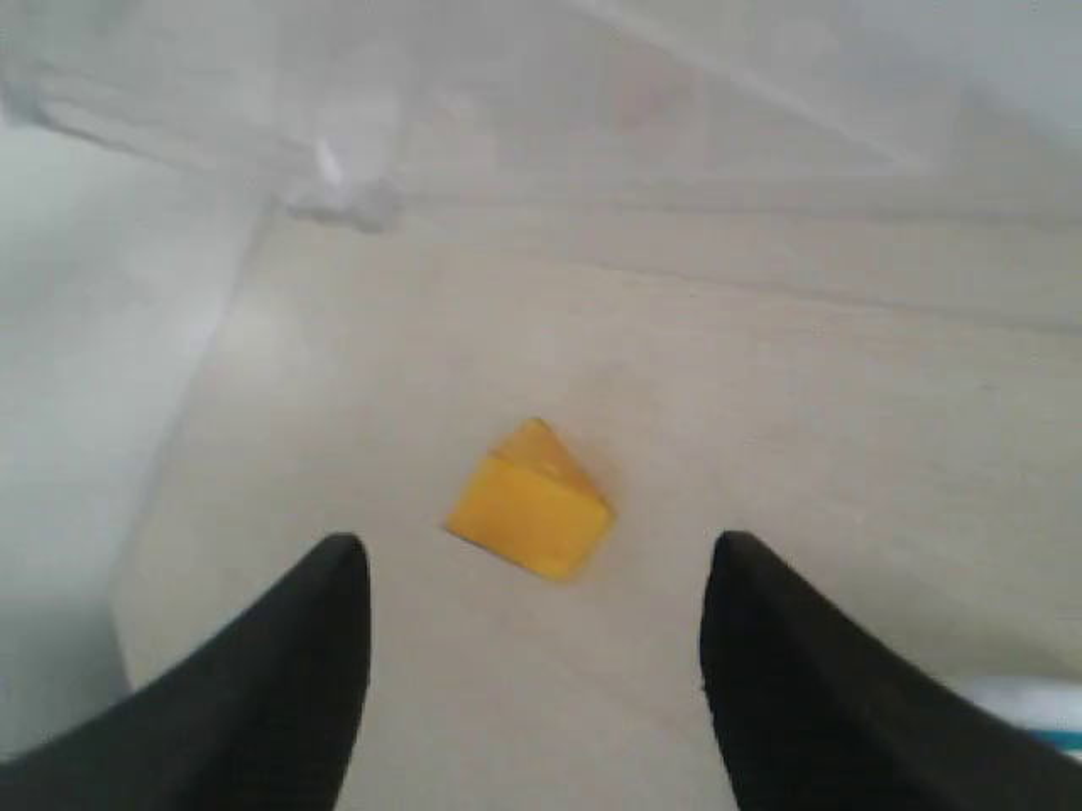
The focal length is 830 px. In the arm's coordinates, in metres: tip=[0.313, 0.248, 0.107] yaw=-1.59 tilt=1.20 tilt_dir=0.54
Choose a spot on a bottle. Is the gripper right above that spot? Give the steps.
Bottle: at (1035, 702)
Going straight down, the gripper lands at: (966, 696)
Error right in the picture ≈ 0.014 m
Error up in the picture ≈ -0.004 m
Picture right, in the arm's axes = (cos(yaw), sin(yaw)) = (cos(-1.59), sin(-1.59)) = (-0.019, -1.000)
Picture up, in the arm's axes = (-sin(yaw), cos(yaw)) = (1.000, -0.019)
Move = error right × picture right + error up × picture up = 0.014 × (-0.019, -1.000) + (-0.004) × (1.000, -0.019) = (-0.004, -0.014) m
Target = tip + move = (0.313, 0.248) + (-0.004, -0.014) = (0.309, 0.234) m
Length of the move = √((-0.004)² + (-0.014)²) = 0.015 m
Lined up (within 0.02 m)? 0.015 < 0.02, so yes
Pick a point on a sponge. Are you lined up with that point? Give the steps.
Sponge: at (530, 504)
Going straight down, the gripper lands at: (966, 696)
Error right in the picture ≈ -0.115 m
Error up in the picture ≈ 0.073 m
Picture right, in the arm's axes = (cos(yaw), sin(yaw)) = (cos(-1.59), sin(-1.59)) = (-0.019, -1.000)
Picture up, in the arm's axes = (-sin(yaw), cos(yaw)) = (1.000, -0.019)
Move = error right × picture right + error up × picture up = -0.115 × (-0.019, -1.000) + 0.073 × (1.000, -0.019) = (0.075, 0.114) m
Target = tip + move = (0.313, 0.248) + (0.075, 0.114) = (0.388, 0.362) m
Length of the move = √(0.075² + 0.114²) = 0.136 m
Lined up (within 0.02 m)? 0.136 ≥ 0.02, so no
